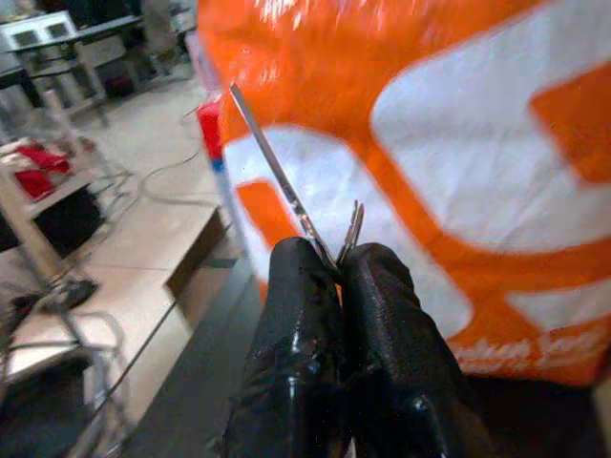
Prompt: Distance between the point at [274, 218] and the point at [365, 336] please
[inches]
Response: 8 inches.

Prompt: The point at [495, 160] is how far from the camera (inches)?
Response: 7 inches.

Prompt: What's the camera depth reading for the point at [274, 218] (inches)?
Response: 11 inches.

Prompt: How much distance separates the camera from the point at [365, 336] (inches)?
Response: 3 inches.

Prompt: depth of the point at [591, 338]
[inches]
Response: 9 inches.

Prompt: Give me the depth of the point at [586, 146]. [inches]
Response: 7 inches.

Prompt: depth check: the point at [410, 27] vs the point at [171, 414], which is farther
Response: The point at [171, 414].

